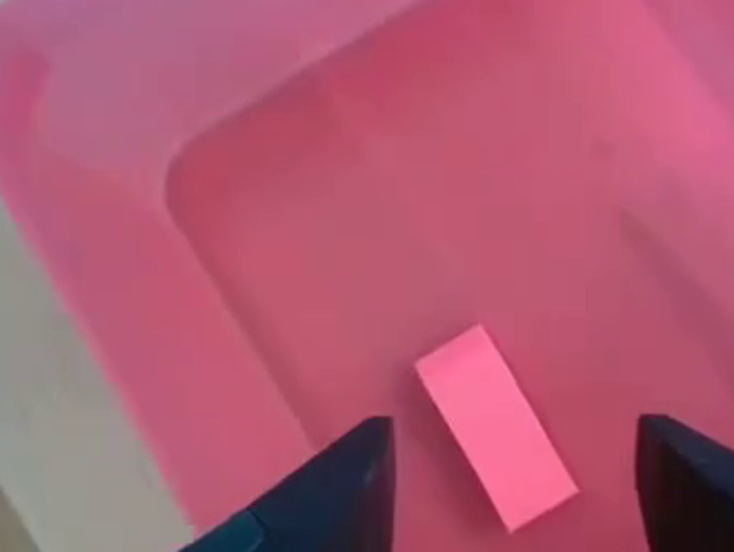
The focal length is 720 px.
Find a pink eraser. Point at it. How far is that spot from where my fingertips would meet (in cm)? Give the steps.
Where the fingertips would meet: at (528, 445), depth ≈ 10.9 cm
Pink eraser: at (465, 372), depth ≈ 19.0 cm
Forward = object depth - fingertip depth = 19.0 - 10.9 = 8.1 cm
Right of the fingertips ≈ -0.8 cm
Down from the fingertips ≈ -0.5 cm
Straight-line distance = sqrt(forward^2 + right^2 + down^2) = sqrt(8.1^2 + (-0.8)^2 + (-0.5)^2) = 8.2 cm
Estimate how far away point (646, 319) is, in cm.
19.8
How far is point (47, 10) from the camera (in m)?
0.143
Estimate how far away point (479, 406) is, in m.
0.188
